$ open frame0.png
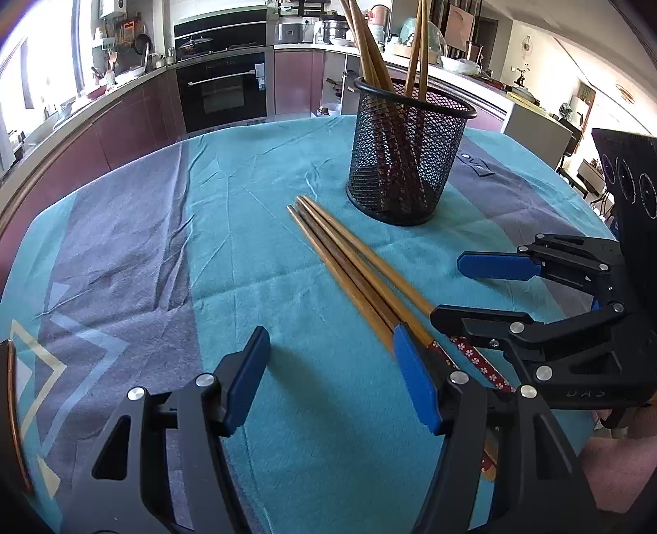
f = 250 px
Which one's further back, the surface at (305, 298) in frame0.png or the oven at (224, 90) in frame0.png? The oven at (224, 90) in frame0.png.
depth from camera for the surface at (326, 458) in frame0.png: About 8.8 centimeters.
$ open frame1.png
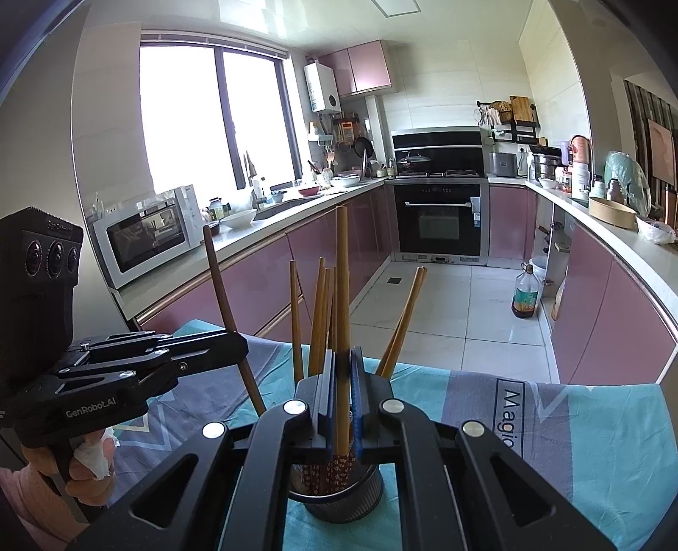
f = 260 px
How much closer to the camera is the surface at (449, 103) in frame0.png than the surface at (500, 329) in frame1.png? 117.2 centimeters.
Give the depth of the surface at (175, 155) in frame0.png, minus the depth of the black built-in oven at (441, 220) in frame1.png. -176.8 centimeters.
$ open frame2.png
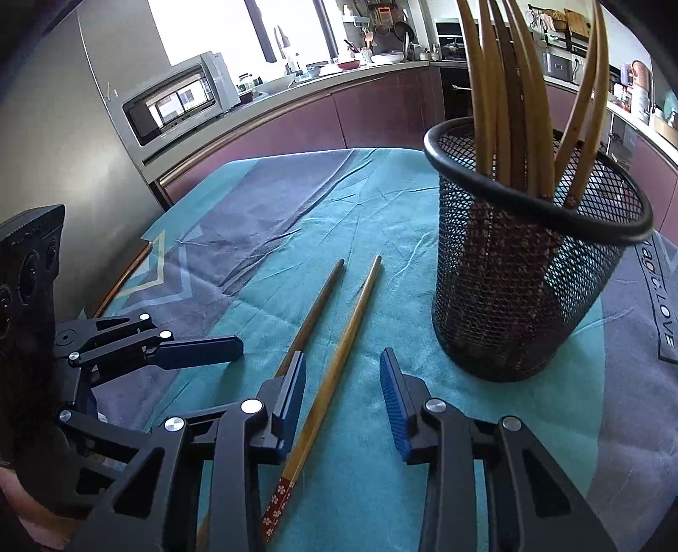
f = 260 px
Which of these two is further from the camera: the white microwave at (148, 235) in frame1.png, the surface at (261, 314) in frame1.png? The surface at (261, 314) in frame1.png.
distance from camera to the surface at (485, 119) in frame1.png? About 169.9 centimeters.
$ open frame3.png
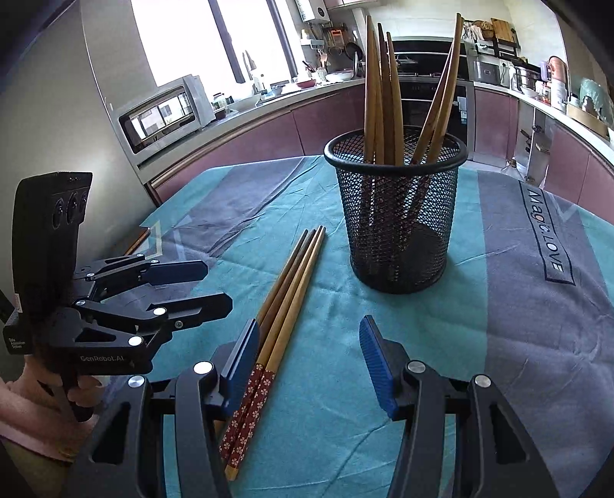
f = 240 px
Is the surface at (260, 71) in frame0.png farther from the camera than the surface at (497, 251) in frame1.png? No.
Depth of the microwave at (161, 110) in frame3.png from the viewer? About 60.4 centimeters.
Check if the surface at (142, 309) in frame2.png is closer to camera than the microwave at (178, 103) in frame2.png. Yes.
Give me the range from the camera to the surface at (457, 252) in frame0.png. About 17.2 centimeters.
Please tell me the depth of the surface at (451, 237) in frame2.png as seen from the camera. About 8.8 centimeters.
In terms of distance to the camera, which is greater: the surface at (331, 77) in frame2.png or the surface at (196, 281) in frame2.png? The surface at (331, 77) in frame2.png.
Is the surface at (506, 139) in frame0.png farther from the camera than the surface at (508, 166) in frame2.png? Yes.
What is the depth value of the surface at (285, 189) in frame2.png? About 27.0 centimeters.
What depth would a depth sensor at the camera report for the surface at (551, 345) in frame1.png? About 101.7 centimeters.
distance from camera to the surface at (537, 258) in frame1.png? About 139.1 centimeters.
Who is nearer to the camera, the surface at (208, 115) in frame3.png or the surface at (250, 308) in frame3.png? The surface at (250, 308) in frame3.png.
